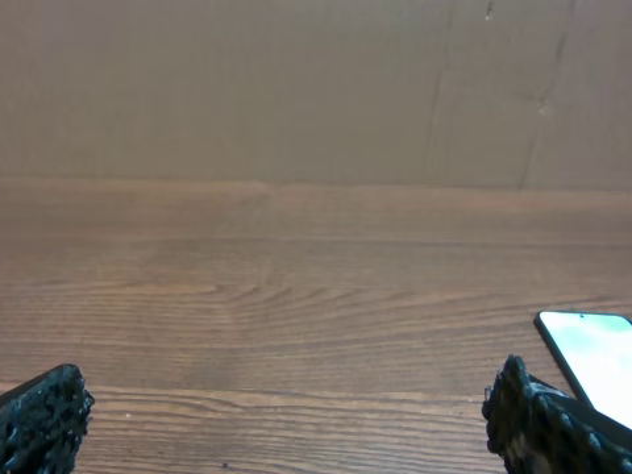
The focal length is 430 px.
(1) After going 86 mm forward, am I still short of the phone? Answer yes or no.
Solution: yes
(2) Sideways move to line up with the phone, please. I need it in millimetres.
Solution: 234 mm to the right
